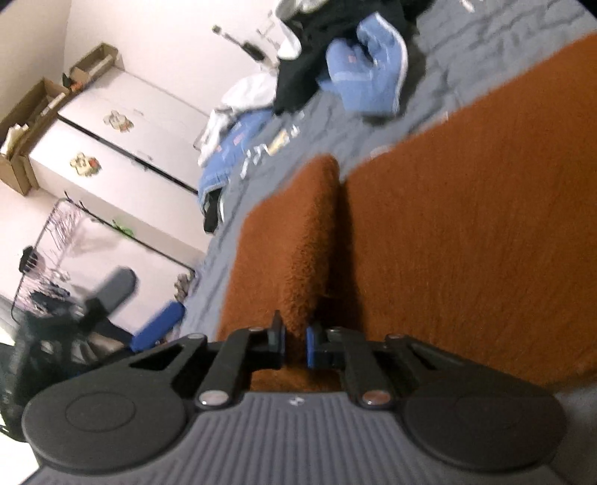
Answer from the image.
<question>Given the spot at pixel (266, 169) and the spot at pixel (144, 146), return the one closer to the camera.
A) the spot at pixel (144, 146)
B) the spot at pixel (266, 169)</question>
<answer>B</answer>
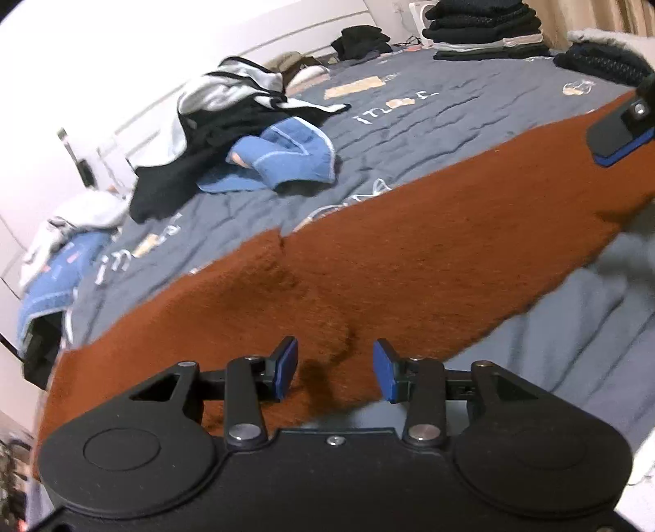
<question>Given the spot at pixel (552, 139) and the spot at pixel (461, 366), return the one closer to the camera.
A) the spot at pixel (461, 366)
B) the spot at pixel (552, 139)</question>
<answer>A</answer>
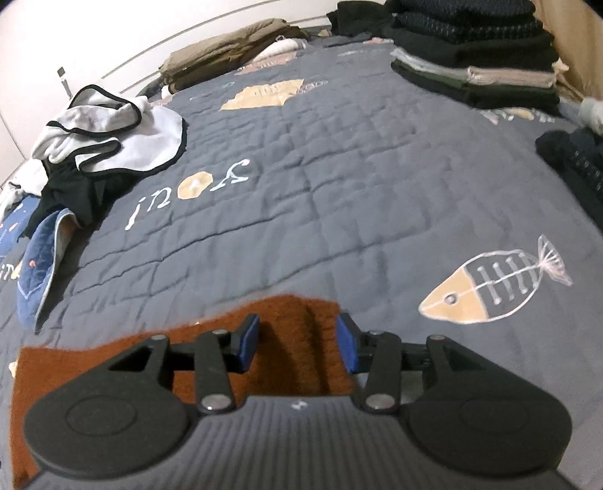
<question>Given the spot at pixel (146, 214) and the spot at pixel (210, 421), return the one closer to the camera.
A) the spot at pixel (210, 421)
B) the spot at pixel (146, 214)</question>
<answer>A</answer>
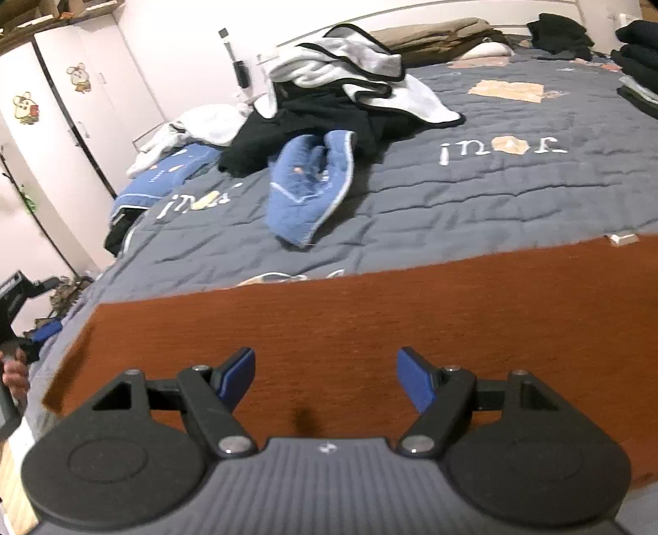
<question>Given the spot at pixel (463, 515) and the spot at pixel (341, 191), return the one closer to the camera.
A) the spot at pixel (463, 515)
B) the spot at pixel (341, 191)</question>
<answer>A</answer>
